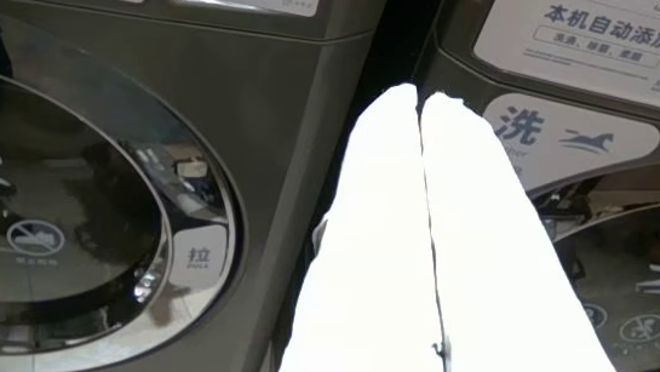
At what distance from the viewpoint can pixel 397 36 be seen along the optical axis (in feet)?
2.194

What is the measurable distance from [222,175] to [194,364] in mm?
349

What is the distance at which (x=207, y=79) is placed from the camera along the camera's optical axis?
0.616m

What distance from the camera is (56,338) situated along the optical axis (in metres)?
0.903

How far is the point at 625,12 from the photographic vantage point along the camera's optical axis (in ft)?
1.814

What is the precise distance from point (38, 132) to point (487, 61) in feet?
1.237

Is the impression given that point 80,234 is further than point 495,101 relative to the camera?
Yes

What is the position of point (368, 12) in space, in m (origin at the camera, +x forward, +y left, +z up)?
(0.587, -0.028, 0.128)

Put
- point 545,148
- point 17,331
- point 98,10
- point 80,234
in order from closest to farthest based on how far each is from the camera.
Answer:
point 98,10, point 545,148, point 80,234, point 17,331

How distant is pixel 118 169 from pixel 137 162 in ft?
0.079

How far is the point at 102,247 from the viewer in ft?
2.618

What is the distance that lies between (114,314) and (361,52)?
435 mm

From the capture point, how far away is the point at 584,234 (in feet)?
2.518

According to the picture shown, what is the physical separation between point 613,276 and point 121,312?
522 millimetres

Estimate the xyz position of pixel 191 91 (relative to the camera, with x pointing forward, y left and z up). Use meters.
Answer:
(0.627, 0.108, 0.074)

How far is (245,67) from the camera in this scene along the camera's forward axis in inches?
23.96

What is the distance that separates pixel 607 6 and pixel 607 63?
0.052m

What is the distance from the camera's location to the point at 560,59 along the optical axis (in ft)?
1.931

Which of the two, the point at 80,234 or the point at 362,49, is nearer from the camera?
the point at 362,49

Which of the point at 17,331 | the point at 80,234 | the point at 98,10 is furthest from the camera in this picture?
the point at 17,331

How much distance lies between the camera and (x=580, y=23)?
563 mm

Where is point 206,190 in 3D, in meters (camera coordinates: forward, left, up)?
(0.723, 0.111, -0.004)

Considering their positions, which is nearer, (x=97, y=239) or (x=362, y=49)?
(x=362, y=49)
